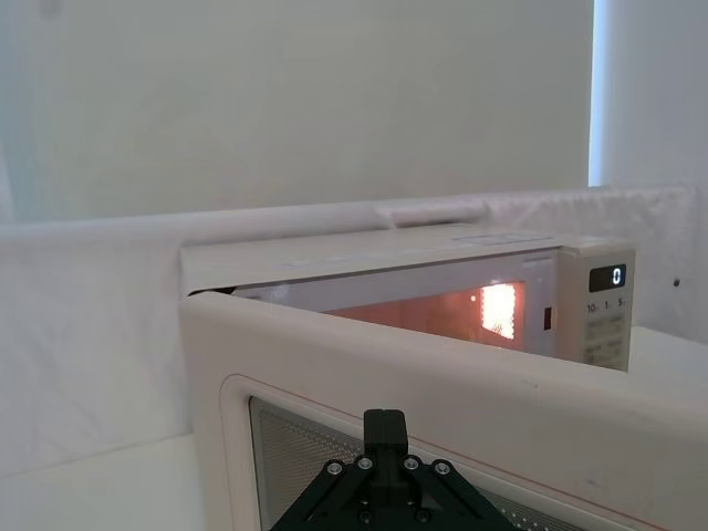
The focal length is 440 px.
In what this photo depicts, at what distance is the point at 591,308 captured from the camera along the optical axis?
42.8 centimetres

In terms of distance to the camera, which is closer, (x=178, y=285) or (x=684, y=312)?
(x=178, y=285)

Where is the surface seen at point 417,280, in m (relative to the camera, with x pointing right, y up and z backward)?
(0.048, -0.012, -0.354)

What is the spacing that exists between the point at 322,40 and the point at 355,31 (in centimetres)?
6.2

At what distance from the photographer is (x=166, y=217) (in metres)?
0.546

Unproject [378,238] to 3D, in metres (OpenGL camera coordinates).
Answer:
(0.026, 0.034, -0.550)

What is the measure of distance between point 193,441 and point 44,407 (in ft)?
0.581

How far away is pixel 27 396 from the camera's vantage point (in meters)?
0.508

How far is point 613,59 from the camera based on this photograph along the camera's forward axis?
96.8 centimetres

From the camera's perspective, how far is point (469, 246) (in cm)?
43.2

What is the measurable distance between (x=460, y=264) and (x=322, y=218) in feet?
0.932

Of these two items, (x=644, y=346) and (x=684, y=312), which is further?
(x=684, y=312)

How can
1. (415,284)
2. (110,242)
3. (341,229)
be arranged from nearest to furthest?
(415,284)
(110,242)
(341,229)

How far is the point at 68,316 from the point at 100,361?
66mm

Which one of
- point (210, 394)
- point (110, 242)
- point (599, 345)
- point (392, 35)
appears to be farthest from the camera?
point (392, 35)

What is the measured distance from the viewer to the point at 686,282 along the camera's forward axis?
0.922 metres

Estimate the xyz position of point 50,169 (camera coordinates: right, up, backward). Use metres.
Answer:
(-0.389, 0.121, -0.549)

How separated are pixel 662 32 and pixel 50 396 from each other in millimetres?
1237

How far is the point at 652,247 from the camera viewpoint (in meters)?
0.882

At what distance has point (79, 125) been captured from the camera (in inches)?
21.94

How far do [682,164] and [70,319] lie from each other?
3.683 feet

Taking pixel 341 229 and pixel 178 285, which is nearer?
pixel 178 285

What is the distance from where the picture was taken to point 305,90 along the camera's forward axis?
2.244ft
